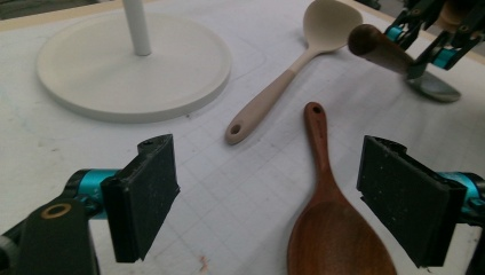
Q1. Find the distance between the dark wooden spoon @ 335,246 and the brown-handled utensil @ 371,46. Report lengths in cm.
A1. It comes to 14.4 cm.

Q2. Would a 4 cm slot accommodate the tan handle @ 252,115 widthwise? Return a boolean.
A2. True

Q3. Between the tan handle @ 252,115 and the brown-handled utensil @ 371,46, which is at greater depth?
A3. The tan handle is further away.

